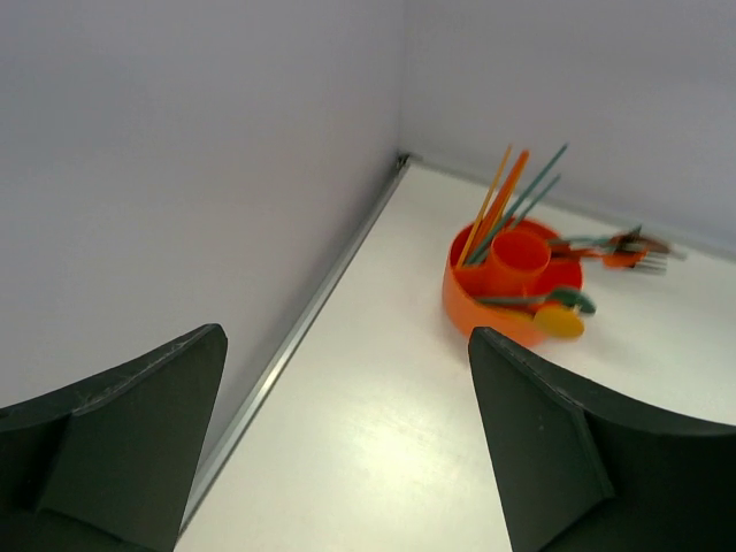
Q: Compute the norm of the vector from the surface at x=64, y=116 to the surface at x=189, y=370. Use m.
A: 0.197
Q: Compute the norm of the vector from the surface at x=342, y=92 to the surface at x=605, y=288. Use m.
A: 0.404
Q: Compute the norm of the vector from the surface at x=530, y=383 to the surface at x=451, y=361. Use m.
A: 0.434
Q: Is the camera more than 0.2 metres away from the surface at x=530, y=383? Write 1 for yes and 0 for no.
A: 0
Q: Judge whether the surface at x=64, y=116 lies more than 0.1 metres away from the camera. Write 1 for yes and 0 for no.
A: 1
